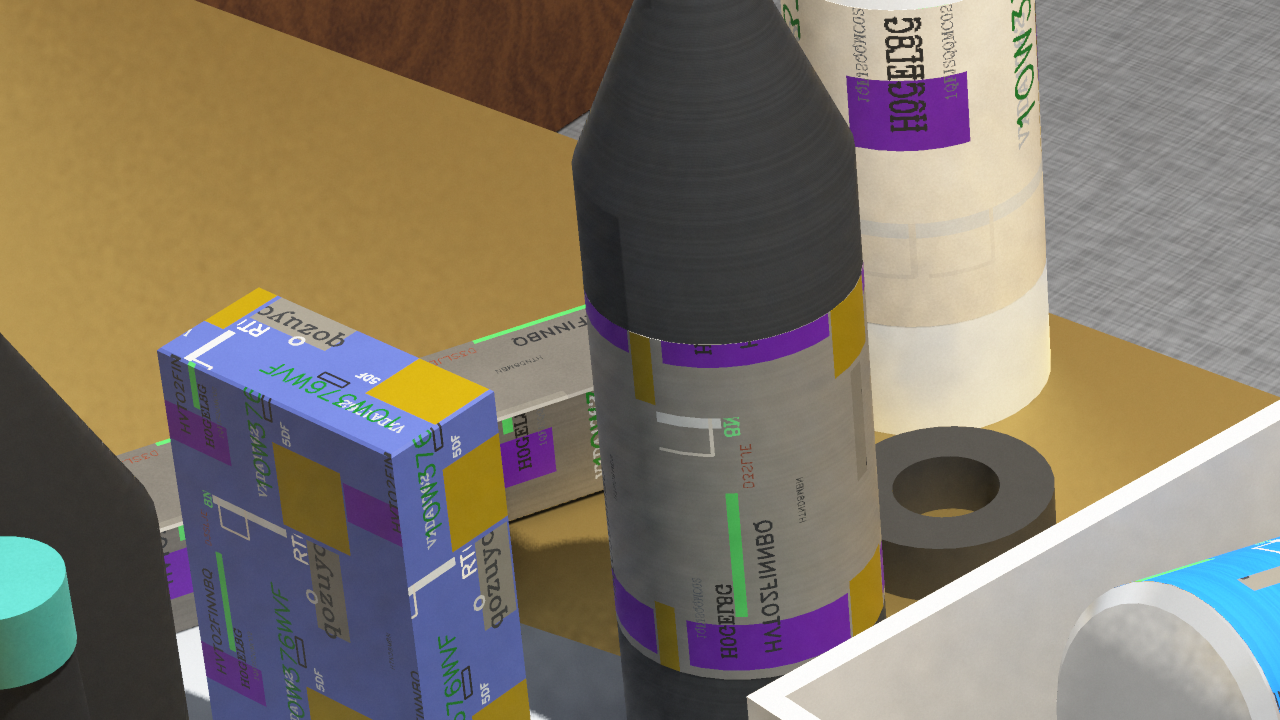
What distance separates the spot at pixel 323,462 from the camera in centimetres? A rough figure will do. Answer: The camera is 139 cm from the spot at pixel 323,462.
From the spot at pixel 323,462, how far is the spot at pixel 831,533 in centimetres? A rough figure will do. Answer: approx 15 cm
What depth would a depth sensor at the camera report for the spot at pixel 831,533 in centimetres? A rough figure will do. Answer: I'd estimate 146 cm.
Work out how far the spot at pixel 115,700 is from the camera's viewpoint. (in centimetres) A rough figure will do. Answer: The camera is 120 cm from the spot at pixel 115,700.
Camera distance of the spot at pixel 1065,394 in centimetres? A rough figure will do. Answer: I'd say 166 cm.
